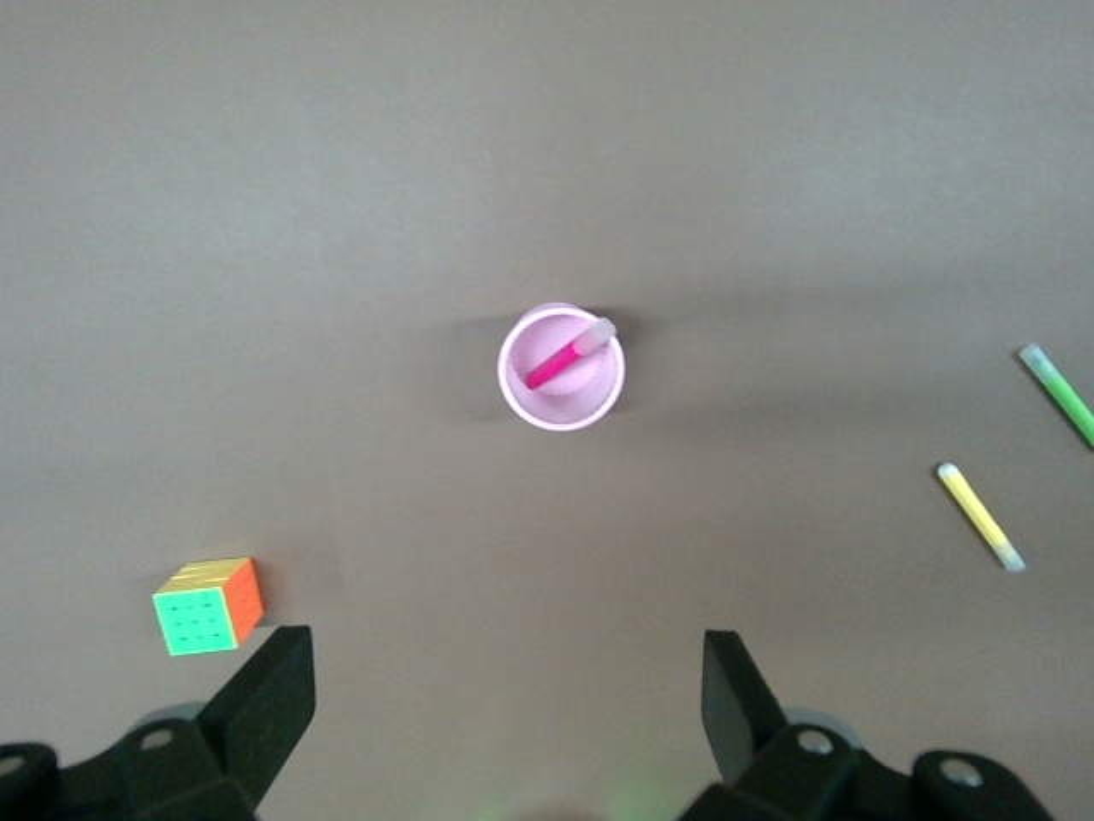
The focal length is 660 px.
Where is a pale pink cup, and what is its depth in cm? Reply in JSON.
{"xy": [561, 368], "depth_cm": 51.6}
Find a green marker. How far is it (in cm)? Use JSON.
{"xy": [1058, 390], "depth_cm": 58.1}
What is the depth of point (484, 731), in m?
0.66
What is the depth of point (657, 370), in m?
0.58
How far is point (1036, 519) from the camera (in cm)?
61.9
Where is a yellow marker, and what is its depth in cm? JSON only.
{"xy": [980, 513], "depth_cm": 60.7}
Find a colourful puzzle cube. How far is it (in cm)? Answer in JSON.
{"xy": [209, 604], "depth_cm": 56.1}
